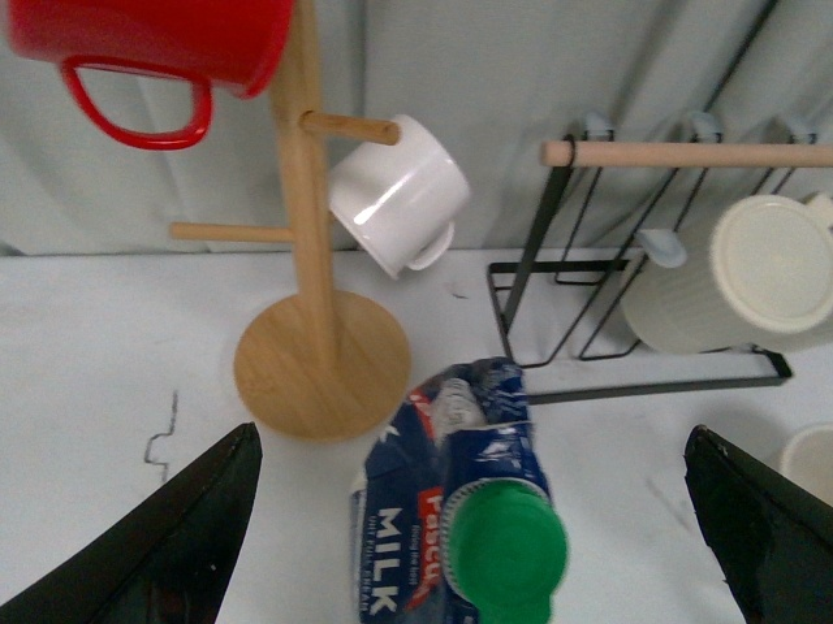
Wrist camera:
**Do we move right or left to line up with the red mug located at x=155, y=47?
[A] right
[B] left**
[B] left

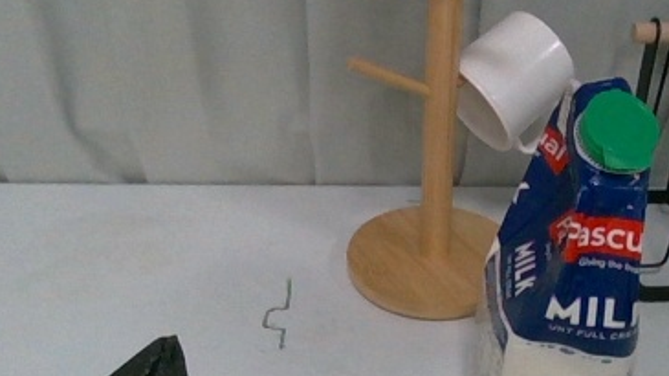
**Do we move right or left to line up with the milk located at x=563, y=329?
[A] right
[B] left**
[A] right

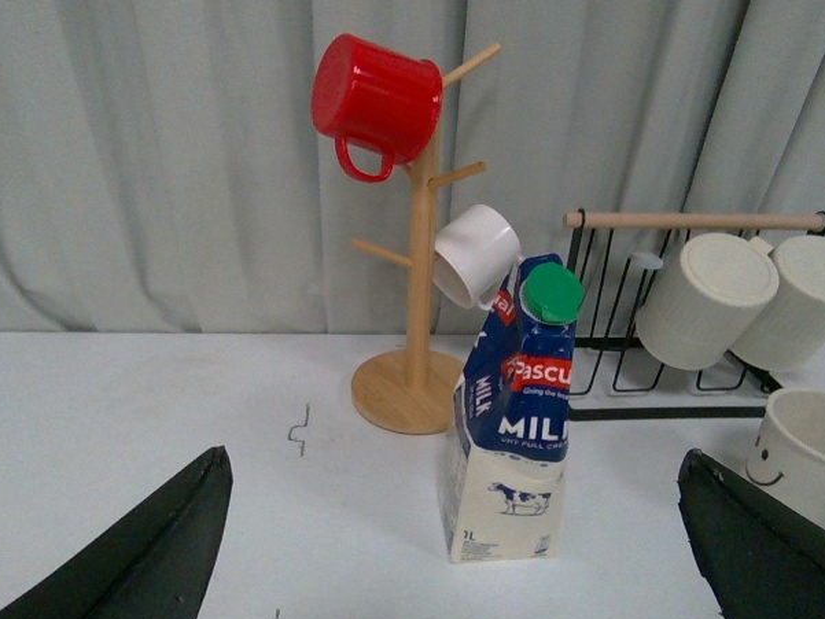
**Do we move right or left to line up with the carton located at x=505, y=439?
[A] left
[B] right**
[B] right

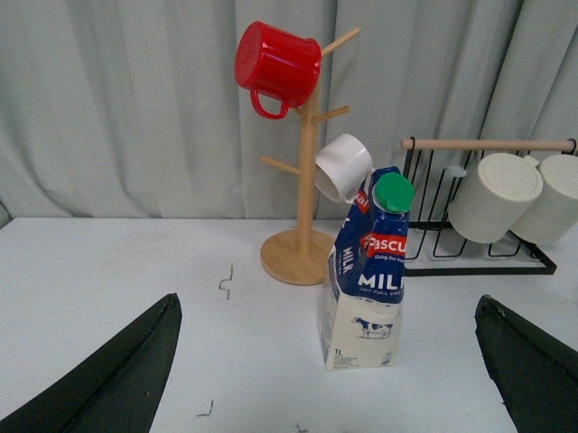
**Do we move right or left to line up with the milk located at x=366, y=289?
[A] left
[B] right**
[B] right

